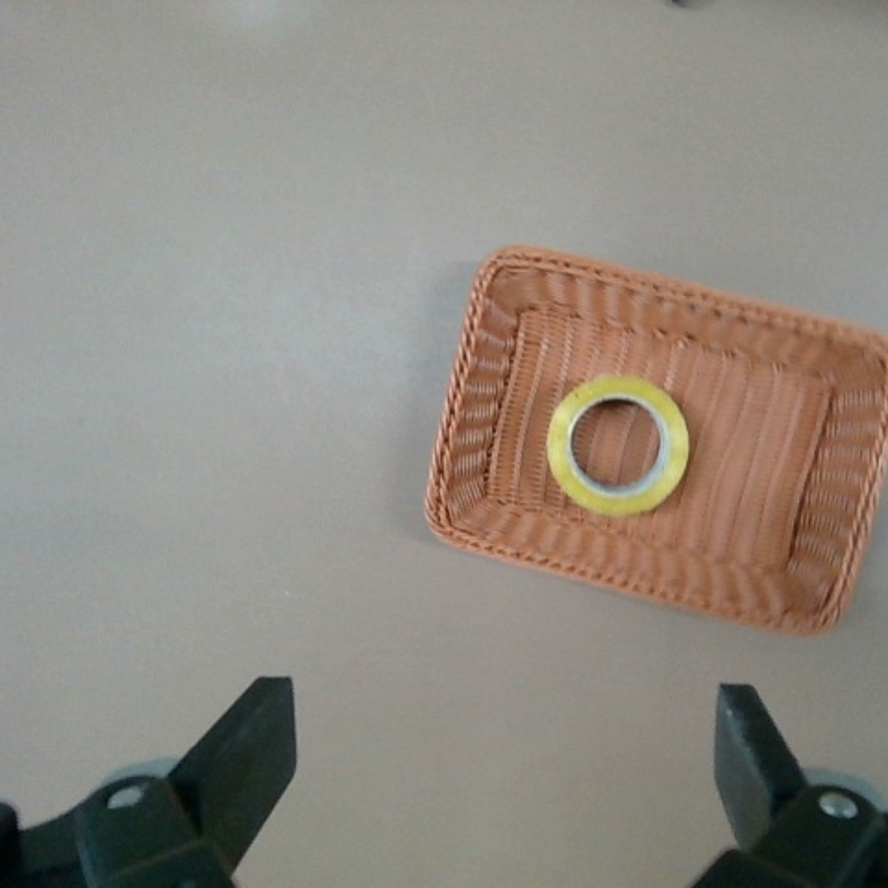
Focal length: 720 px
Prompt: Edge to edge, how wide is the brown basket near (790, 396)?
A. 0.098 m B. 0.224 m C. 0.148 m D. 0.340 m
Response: D

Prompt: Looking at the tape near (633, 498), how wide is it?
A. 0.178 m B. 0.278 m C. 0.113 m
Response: C

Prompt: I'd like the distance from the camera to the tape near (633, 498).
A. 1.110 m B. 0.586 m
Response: B

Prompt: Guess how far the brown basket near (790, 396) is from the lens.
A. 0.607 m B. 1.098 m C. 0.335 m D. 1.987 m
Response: A

